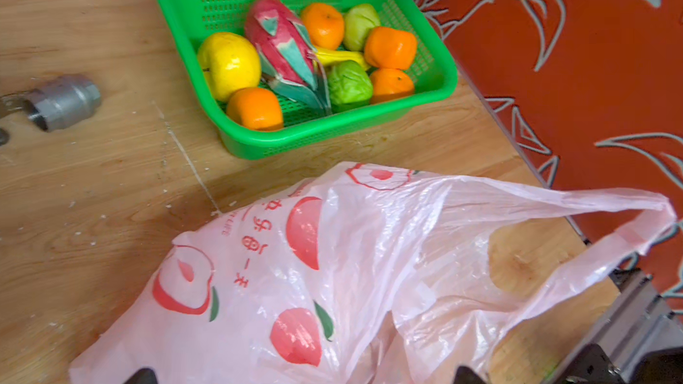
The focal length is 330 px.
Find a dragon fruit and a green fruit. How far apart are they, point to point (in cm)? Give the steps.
Dragon fruit: at (274, 27), depth ≈ 40.7 cm
Green fruit: at (361, 20), depth ≈ 51.1 cm
Offset across the image ≈ 14.3 cm
Depth offset = 51.1 − 40.7 = 10.4 cm
Total distance = √(offset across the image² + depth offset²) = √(14.3² + 10.4²) = 17.7 cm
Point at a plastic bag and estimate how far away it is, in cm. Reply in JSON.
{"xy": [264, 332], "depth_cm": 26.0}
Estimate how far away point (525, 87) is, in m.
0.63
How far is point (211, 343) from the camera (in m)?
0.24
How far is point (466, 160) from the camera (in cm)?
54.8
